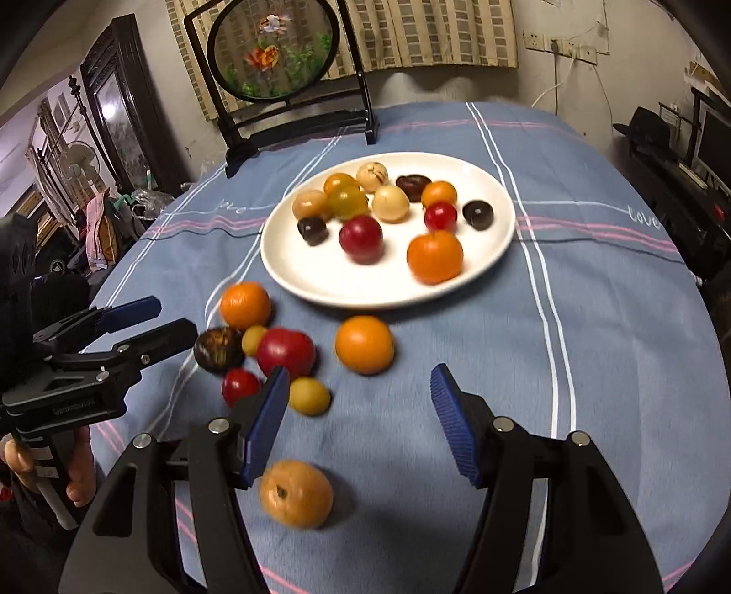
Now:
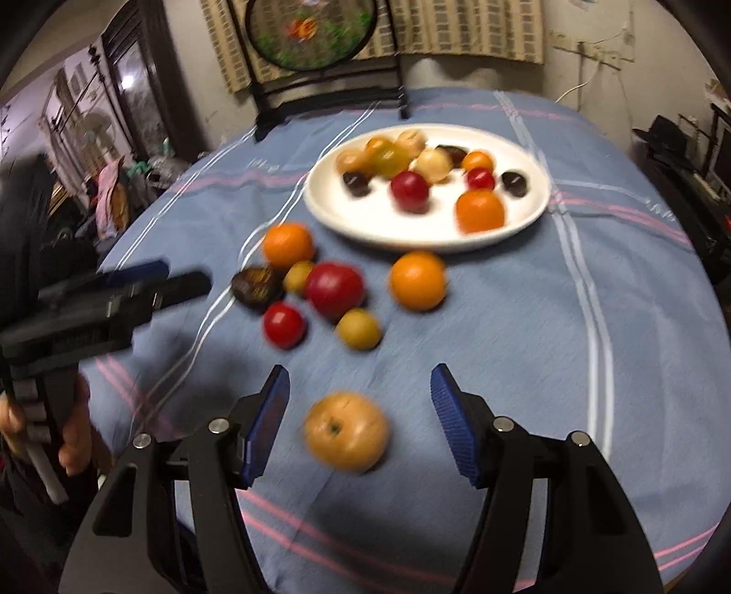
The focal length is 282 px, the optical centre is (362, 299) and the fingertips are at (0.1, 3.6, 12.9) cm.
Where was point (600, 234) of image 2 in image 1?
[574, 261]
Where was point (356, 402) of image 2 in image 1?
[299, 472]
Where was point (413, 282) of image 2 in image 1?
[357, 348]
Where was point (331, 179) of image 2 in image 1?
[289, 226]
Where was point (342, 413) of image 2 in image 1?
[286, 482]
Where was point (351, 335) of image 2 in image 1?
[299, 403]
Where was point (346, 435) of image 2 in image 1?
[290, 501]
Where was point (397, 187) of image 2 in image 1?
[346, 237]
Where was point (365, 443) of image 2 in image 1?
[308, 508]
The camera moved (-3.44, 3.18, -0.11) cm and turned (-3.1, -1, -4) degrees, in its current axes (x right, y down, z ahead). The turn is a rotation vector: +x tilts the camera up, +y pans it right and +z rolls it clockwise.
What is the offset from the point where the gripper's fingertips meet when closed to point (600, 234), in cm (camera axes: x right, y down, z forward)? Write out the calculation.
Same point in image 1: (574, 261)
Lens distortion: too large to triangulate
Depth ≈ 19.5 cm
Right of the camera ≈ 23.2 cm
Down from the camera ≈ -6.3 cm
From the fingertips = (right, down, depth) - fingertips = (23.2, -6.3, 19.5) - (0.1, 3.6, 12.9) = (23.1, -9.9, 6.6) cm
Would the fingertips close on that exact spot? no
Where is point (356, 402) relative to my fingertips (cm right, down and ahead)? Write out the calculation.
Same point in image 1: (299, 472)
Lens distortion: too large to triangulate
Depth ≈ 13.5 cm
Right of the camera ≈ -0.3 cm
Down from the camera ≈ 5.2 cm
From the fingertips = (right, down, depth) - fingertips = (-0.3, 5.2, 13.5) - (0.1, 3.6, 12.9) = (-0.4, 1.6, 0.6) cm
Would the fingertips close on that exact spot? maybe
